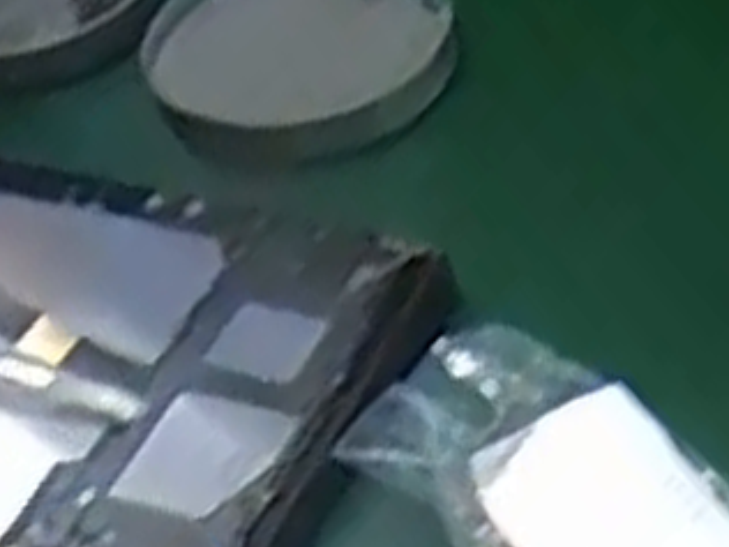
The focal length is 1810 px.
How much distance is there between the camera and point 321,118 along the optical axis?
0.65m

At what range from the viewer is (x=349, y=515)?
0.54 m

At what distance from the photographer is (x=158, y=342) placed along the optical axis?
571 millimetres

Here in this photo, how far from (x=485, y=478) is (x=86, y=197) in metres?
0.22

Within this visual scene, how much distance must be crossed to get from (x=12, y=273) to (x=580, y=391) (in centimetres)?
20.8

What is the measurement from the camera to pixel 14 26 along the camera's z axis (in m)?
0.74

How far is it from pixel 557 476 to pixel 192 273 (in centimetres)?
16.3

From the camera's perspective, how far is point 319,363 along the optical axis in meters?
0.54

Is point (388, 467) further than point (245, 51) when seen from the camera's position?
No

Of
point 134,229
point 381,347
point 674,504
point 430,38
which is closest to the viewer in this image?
point 674,504

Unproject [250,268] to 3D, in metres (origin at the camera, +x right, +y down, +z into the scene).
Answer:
(-0.036, -0.002, 0.581)

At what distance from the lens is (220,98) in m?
0.68

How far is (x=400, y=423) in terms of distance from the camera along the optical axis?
0.49 m

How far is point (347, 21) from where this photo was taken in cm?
68.6

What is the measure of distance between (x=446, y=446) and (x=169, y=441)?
91 millimetres

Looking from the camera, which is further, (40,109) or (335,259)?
(40,109)

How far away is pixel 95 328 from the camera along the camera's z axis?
57.9cm

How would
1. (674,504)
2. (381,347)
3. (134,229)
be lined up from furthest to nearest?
(134,229) > (381,347) > (674,504)

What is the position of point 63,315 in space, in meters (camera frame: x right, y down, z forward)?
(-0.094, 0.013, 0.582)

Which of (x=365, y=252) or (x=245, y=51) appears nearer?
(x=365, y=252)

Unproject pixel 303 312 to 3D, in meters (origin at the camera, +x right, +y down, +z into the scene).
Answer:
(-0.018, 0.012, 0.551)

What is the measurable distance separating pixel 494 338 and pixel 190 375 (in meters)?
0.10

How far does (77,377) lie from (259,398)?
0.06 m
